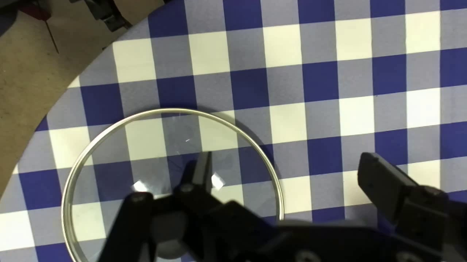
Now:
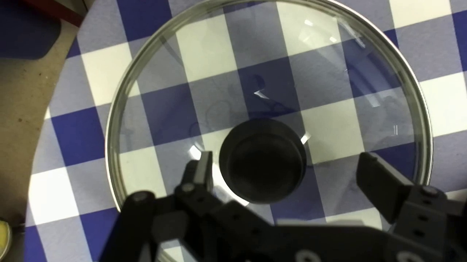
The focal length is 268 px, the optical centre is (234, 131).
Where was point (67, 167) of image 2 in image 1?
[28, 210]
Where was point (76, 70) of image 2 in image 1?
[43, 140]
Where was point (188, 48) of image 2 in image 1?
[132, 137]
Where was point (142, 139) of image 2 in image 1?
[91, 196]
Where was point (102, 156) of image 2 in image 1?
[58, 205]
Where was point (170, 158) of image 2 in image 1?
[111, 212]
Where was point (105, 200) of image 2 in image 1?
[58, 237]
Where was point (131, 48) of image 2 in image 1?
[89, 130]
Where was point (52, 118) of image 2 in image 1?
[19, 174]
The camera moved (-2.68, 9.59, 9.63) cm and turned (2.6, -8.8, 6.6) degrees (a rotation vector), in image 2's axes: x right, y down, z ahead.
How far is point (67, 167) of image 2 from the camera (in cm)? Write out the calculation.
Match in image 1: (28, 210)
Lens distortion: small
Without the rotation = (28, 210) rotated by (-2.6, 8.8, -6.6) degrees = (94, 234)
Shift in y = 234 − 167 = 67 px
Pixels from centre = 234 − 131 = 103 px
Depth = (focal length × move down − pixels from centre × move ahead) / shift = (268 × 9.59 − 103 × 9.63) / 67 = (2570.12 − 991.89) / 67 = 1578.23 / 67 = 23.6 cm
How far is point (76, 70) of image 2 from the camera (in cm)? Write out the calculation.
Match in image 1: (43, 140)
Lens distortion: small
Without the rotation = (43, 140) rotated by (-2.6, 8.8, -6.6) degrees = (101, 169)
Shift in y = 169 − 70 = 99 px
Pixels from centre = 169 − 131 = 38 px
Depth = (focal length × move down − pixels from centre × move ahead) / shift = (268 × 9.59 − 38 × 9.63) / 99 = (2570.12 − 365.94) / 99 = 2204.18 / 99 = 22.3 cm
